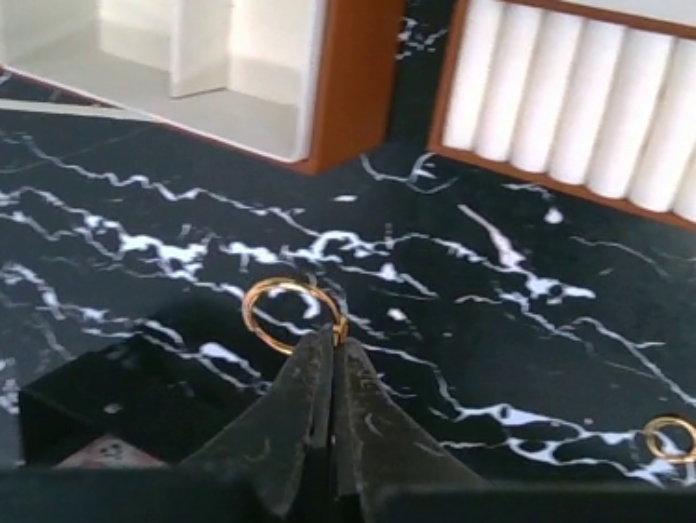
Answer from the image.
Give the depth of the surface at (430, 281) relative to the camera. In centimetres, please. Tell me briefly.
From the lens, the surface at (430, 281) is about 33 cm away.
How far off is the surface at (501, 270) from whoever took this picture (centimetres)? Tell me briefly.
From where the picture was taken, the surface at (501, 270) is about 31 cm away.
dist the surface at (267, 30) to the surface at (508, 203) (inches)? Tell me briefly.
The Euclidean distance from the surface at (267, 30) to the surface at (508, 203) measures 5 in.
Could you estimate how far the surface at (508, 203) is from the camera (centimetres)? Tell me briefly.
Along the camera's viewing axis, the surface at (508, 203) is 30 cm out.
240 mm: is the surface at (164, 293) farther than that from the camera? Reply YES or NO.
YES
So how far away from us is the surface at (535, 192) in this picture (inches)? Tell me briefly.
From the lens, the surface at (535, 192) is about 11 in away.
